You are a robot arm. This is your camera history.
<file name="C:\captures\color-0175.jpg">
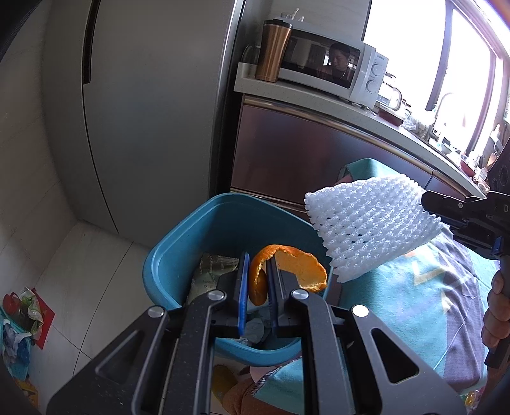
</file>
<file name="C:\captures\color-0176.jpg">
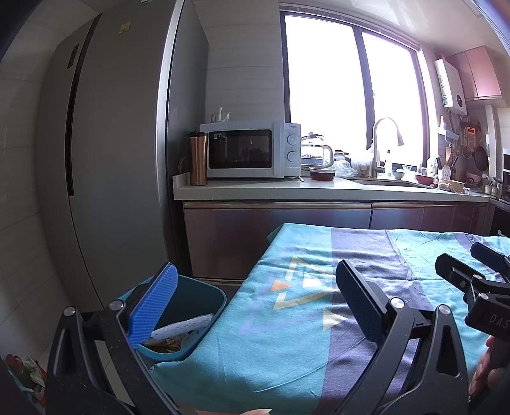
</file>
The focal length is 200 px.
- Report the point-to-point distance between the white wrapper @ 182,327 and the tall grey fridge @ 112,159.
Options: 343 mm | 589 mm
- 589 mm
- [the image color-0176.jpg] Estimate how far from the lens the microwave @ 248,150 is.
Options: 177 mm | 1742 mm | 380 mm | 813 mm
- 813 mm
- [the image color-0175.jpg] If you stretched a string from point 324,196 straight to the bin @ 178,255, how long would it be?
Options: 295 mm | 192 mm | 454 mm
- 192 mm
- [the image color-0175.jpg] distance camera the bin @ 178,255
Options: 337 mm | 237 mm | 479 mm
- 237 mm
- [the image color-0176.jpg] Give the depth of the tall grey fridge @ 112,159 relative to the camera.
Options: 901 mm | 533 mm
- 533 mm
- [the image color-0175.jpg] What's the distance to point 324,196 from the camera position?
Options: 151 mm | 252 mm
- 151 mm
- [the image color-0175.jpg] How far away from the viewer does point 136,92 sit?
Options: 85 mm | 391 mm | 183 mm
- 391 mm
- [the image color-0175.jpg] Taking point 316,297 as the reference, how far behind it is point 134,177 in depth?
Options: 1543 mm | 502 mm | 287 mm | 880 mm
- 502 mm
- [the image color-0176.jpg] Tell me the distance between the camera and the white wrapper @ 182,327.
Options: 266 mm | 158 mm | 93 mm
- 266 mm
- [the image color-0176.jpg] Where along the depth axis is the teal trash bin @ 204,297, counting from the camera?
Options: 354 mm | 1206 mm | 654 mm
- 354 mm
